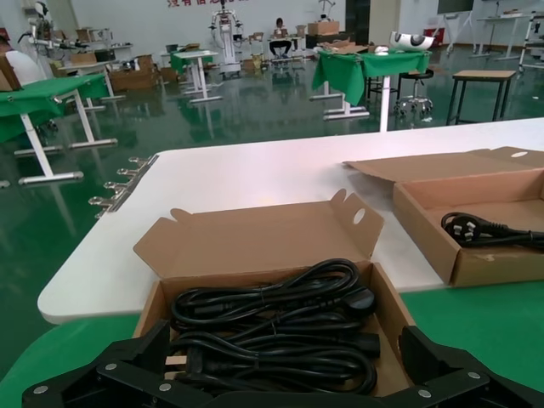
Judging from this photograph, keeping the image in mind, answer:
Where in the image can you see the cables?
[272, 322]

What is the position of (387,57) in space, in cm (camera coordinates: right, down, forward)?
(86.3, -105.8, 242.9)

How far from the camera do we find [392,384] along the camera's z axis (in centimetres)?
29.3

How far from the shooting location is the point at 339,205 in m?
0.541

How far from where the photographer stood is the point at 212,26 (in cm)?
626.8

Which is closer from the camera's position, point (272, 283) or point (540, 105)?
point (272, 283)

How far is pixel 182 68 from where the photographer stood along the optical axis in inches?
219.91

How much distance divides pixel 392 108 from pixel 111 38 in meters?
5.545

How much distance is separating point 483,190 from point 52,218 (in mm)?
2628

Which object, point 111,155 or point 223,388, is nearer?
point 223,388

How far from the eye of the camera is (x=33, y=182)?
296.1 centimetres

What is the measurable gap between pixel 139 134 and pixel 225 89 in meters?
2.409

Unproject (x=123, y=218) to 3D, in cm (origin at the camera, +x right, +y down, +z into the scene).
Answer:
(-26.6, 3.0, 60.5)

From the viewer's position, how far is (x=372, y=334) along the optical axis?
0.321 metres

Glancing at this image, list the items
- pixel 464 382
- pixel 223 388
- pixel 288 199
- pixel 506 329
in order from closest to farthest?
pixel 464 382 → pixel 223 388 → pixel 506 329 → pixel 288 199

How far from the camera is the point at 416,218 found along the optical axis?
0.455 m

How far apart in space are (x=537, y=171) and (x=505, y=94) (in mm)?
2596

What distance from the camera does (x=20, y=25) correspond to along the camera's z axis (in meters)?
5.465
